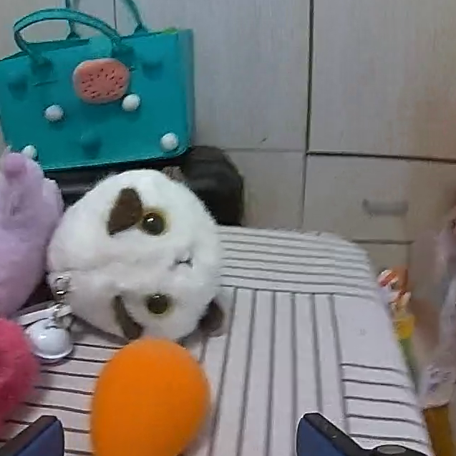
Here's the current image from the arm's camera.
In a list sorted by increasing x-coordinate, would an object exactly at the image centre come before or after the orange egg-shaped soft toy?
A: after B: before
A
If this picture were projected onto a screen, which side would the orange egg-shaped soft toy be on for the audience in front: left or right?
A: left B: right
A
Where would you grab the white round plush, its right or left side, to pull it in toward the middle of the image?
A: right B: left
A
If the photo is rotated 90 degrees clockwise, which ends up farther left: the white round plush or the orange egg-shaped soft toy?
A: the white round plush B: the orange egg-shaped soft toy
B
